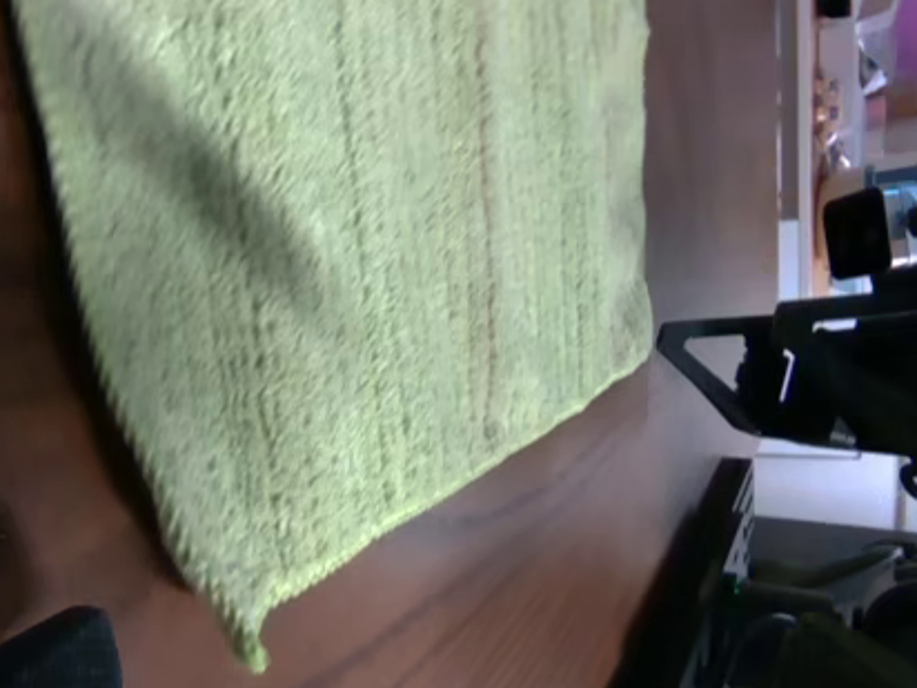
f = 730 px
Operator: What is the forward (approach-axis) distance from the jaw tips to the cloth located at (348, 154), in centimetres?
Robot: approximately 9.1 cm
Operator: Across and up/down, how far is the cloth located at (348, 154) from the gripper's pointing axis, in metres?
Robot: left: 0.019 m / up: 0.049 m
